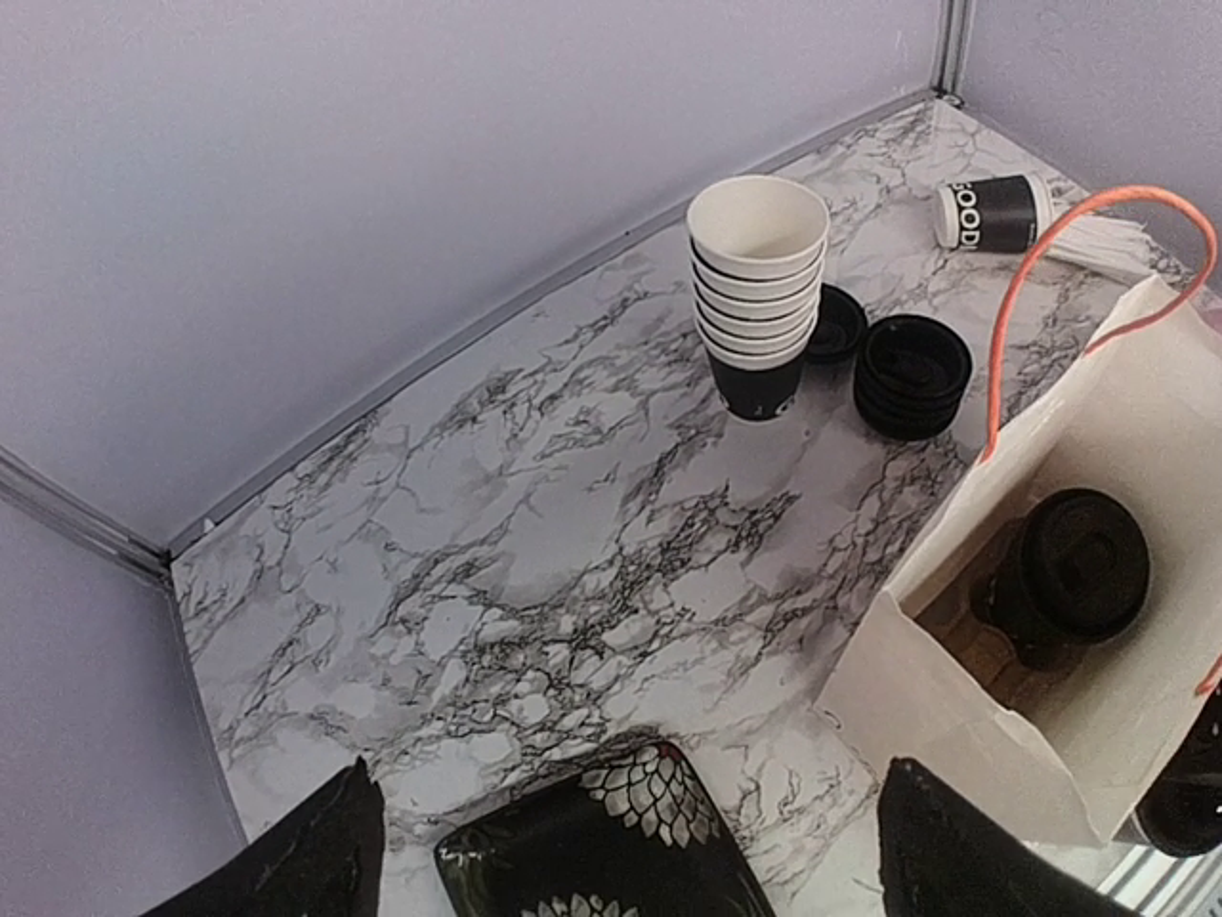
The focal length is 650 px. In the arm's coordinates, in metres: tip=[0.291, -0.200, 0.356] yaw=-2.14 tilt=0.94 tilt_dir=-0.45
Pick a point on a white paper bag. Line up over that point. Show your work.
White paper bag: pixel (1127, 428)
Spot straight below the gripper: (714, 794)
Error right in the image ~ 0.251 m
Error up in the image ~ 0.155 m
Image right, in the arm's axes = (cos(yaw), sin(yaw)) = (cos(-2.14), sin(-2.14)) = (-0.539, -0.842)
Image up, in the arm's axes = (-sin(yaw), cos(yaw)) = (0.842, -0.539)
Move = error right * image right + error up * image up = 0.251 * (-0.539, -0.842) + 0.155 * (0.842, -0.539) = (-0.005, -0.295) m
Target = tip + move = (0.291, -0.200) + (-0.005, -0.295) = (0.286, -0.495) m
Length of the move = sqrt((-0.005)**2 + (-0.295)**2) = 0.295 m
Lined up to begin with (within 0.02 m)? 0.295 >= 0.02, so no
